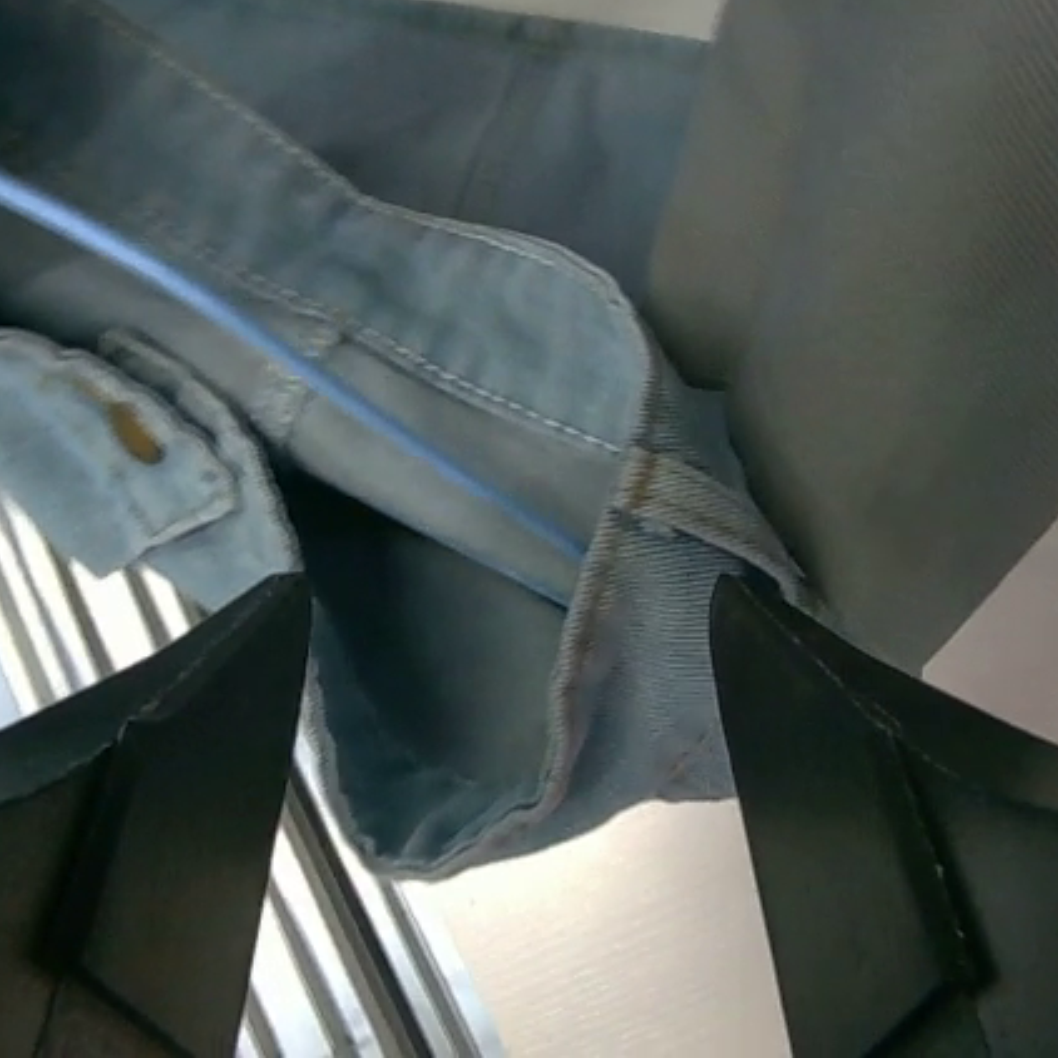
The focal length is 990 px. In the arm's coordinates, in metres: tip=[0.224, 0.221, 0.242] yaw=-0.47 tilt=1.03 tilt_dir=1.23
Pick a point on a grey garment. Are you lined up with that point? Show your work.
Grey garment: pixel (572, 720)
Where the gripper would land if lowered vertically: (576, 598)
Gap right in the image ~ 0.003 m
Gap up in the image ~ -0.023 m
Image right, in the arm's axes = (cos(yaw), sin(yaw)) = (cos(-0.47), sin(-0.47)) = (0.892, -0.453)
Image up, in the arm's axes = (-sin(yaw), cos(yaw)) = (0.453, 0.892)
Move = gap right * image right + gap up * image up = 0.003 * (0.892, -0.453) + (-0.023) * (0.453, 0.892) = (-0.008, -0.022) m
New position = tip + move = (0.224, 0.221) + (-0.008, -0.022) = (0.216, 0.199) m
Length of the move = sqrt((-0.008)**2 + (-0.022)**2) = 0.023 m
Lined up (within 0.02 m)? 0.023 >= 0.02, so no
